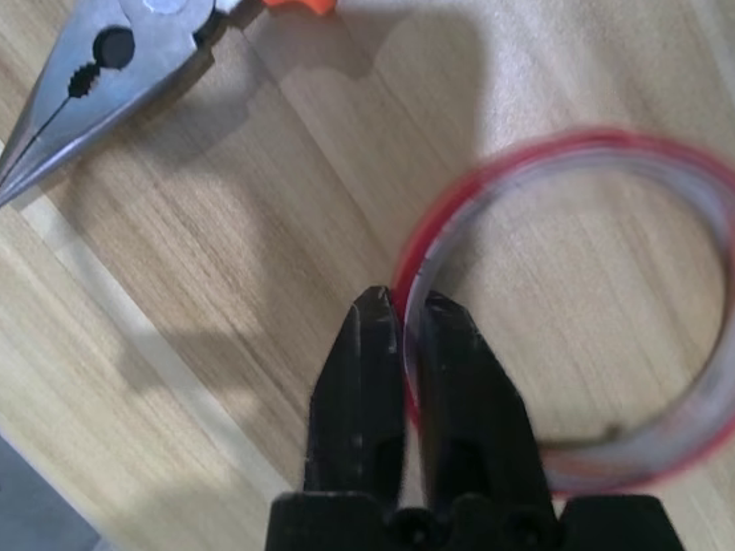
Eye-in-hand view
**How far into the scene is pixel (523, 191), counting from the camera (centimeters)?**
11.5 centimeters

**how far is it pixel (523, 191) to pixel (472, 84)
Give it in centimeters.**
2.5 centimeters

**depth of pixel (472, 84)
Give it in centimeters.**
10.9 centimeters

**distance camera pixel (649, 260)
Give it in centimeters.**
12.0 centimeters

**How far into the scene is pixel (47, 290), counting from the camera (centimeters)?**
12.1 centimeters

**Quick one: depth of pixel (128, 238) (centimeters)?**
11.8 centimeters

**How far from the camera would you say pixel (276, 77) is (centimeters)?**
10.9 centimeters

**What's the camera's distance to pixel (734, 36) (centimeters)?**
10.6 centimeters

